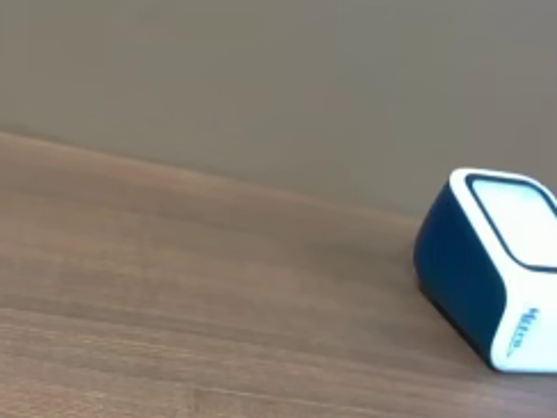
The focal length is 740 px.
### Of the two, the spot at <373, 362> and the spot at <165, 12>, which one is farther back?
spot at <165, 12>

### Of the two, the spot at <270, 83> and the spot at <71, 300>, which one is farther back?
spot at <270, 83>

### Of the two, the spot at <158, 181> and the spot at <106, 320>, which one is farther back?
spot at <158, 181>

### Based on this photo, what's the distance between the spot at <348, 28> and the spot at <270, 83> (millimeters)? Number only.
71

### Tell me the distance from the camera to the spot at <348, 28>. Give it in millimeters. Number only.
606

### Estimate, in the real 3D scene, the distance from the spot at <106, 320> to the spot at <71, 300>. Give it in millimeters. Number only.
25

